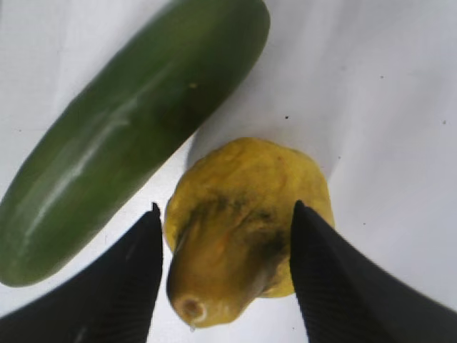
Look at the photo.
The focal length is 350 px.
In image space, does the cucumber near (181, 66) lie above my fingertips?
Yes

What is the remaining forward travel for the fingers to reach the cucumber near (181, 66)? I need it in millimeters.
Around 24 mm

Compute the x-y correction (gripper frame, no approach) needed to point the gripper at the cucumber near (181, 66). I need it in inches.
Left 0.6 in / up 2.1 in

